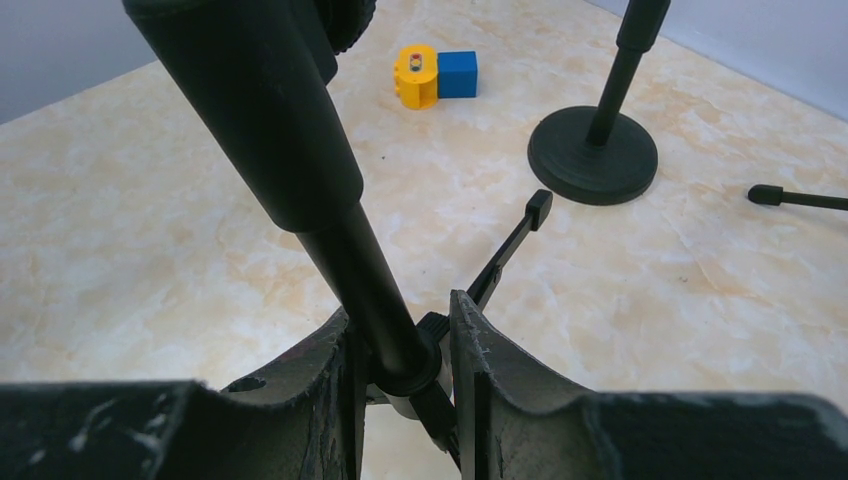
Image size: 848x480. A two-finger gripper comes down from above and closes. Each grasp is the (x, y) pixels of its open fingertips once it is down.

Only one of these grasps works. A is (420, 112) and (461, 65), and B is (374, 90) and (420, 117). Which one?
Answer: A

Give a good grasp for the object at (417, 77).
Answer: [[390, 88], [480, 93]]

